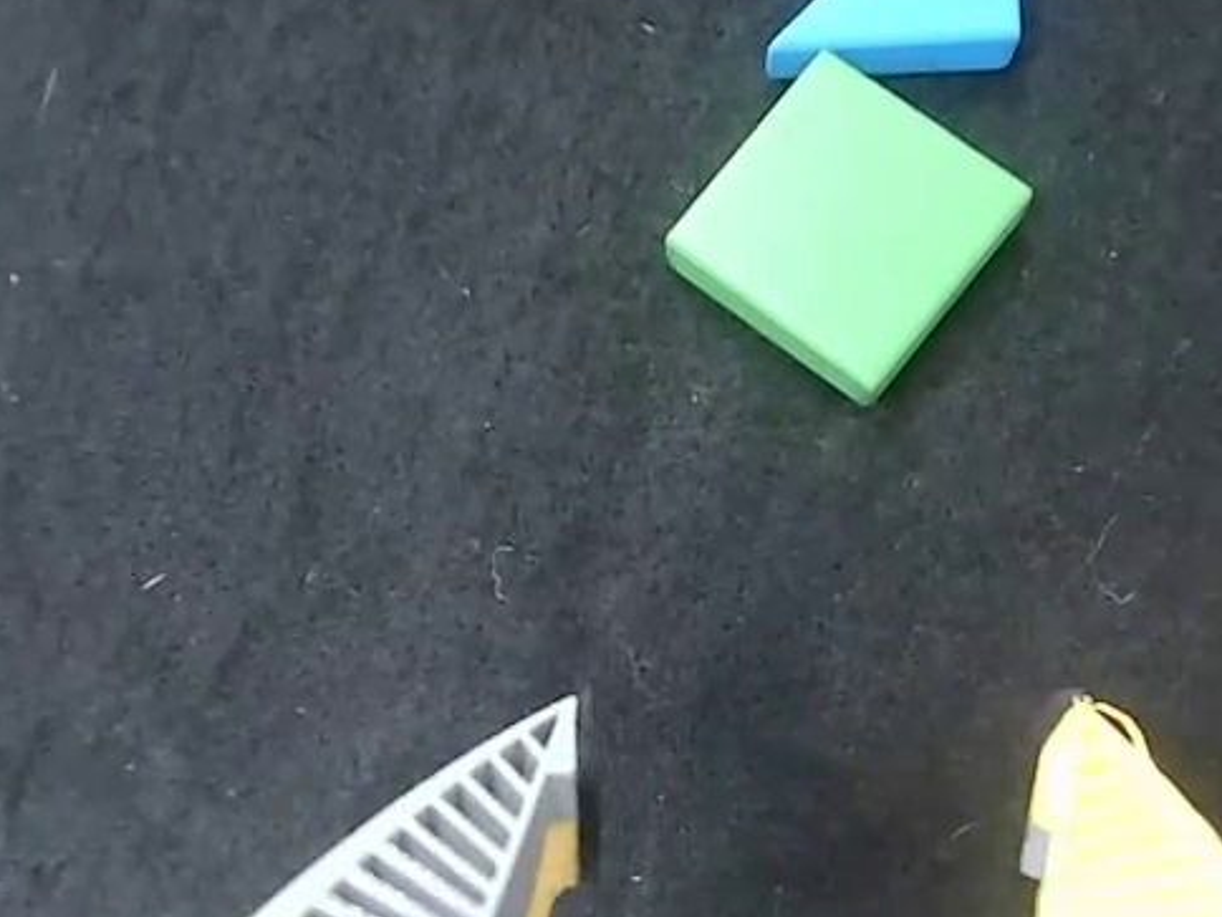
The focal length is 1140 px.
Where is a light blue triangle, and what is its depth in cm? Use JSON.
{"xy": [905, 26], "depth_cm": 16.1}
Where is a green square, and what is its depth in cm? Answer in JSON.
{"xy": [849, 218], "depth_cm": 15.4}
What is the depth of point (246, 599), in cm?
16.2
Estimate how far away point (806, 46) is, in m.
0.16
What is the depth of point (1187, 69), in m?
0.16
